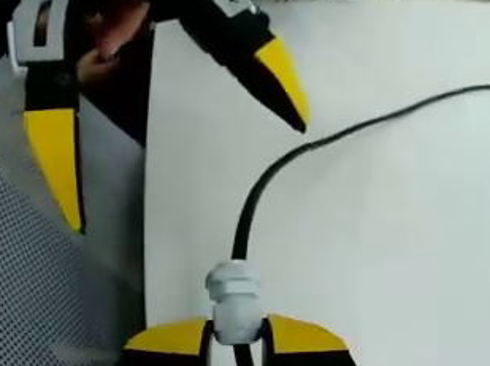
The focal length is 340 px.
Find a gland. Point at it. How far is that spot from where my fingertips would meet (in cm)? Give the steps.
Where the fingertips would meet: pixel (232, 309), depth ~ 12.5 cm
Gland: pixel (233, 300), depth ~ 11.6 cm
Ahead = object depth - fingertip depth = 11.6 - 12.5 = -0.9 cm
Right of the fingertips ~ 0.0 cm
Down from the fingertips ~ -0.8 cm
Distance = sqrt(ahead**2 + right**2 + down**2) = sqrt((-0.9)**2 + 0.0**2 + (-0.8)**2) = 1.2 cm
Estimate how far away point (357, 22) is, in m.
0.465
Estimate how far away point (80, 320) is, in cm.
22.0
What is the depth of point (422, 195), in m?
0.264
